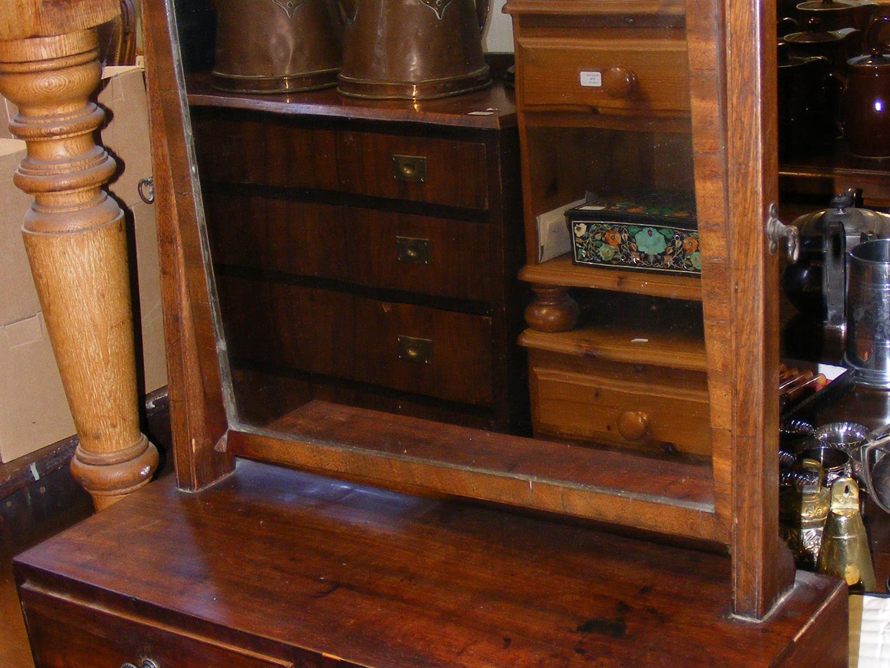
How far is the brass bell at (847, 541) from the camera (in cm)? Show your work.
Endpoints: (840, 478), (862, 591)
Physical span ≈ 10.0 cm
Apparent span = sqrt((862 - 840)^2 + (591 - 478)^2) = 115 px
Focal length ≈ 1350 px
Depth = focal length * physical span / apparent span = 1350 * 10.0 / 115 = 117.4 cm
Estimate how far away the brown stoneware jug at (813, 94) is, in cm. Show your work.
Endpoints: (783, 44), (785, 159)
Physical span ≈ 19.4 cm
Apparent span = sqrt((785 - 783)^2 + (159 - 44)^2) = 115 px
Depth = focal length * physical span / apparent span = 1350 * 19.4 / 115 = 227.7 cm
